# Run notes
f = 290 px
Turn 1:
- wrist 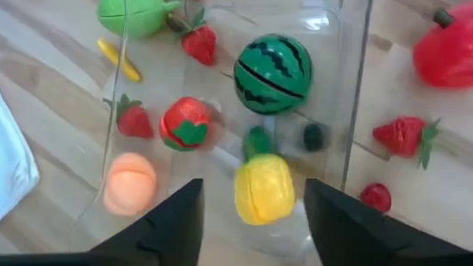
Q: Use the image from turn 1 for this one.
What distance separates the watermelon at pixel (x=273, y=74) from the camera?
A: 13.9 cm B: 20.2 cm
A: B
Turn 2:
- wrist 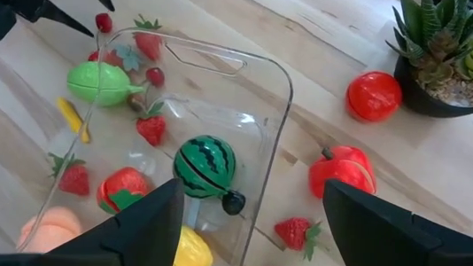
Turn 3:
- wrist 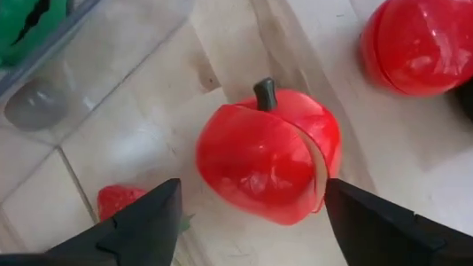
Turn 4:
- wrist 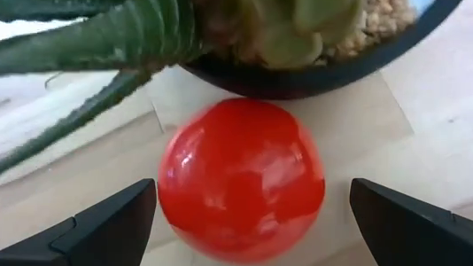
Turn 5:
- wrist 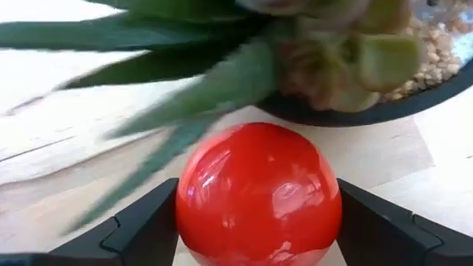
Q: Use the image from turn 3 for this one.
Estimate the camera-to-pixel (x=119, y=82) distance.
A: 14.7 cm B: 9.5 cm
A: A
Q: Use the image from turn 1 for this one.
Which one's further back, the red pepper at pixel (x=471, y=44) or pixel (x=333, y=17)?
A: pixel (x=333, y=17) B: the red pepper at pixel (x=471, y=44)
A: A
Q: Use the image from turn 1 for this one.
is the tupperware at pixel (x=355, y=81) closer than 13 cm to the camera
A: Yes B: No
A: B
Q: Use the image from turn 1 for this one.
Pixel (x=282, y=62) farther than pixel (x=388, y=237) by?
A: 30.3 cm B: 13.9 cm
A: B
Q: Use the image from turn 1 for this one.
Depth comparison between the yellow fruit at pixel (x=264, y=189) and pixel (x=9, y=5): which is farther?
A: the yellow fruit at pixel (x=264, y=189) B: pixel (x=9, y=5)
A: B
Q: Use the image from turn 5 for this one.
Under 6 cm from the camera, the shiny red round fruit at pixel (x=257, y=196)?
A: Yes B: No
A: B
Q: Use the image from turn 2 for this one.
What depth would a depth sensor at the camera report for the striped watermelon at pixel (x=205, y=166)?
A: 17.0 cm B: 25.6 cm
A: B
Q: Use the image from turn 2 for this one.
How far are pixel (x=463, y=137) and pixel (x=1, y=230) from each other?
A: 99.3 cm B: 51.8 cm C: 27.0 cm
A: B
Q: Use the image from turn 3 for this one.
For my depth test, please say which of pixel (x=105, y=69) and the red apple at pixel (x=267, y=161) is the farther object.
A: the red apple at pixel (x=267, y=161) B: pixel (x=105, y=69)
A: B
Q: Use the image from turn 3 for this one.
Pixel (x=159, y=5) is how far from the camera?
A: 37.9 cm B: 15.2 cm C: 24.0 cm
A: B
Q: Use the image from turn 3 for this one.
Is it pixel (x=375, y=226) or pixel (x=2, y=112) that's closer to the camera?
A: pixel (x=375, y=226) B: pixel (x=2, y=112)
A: A
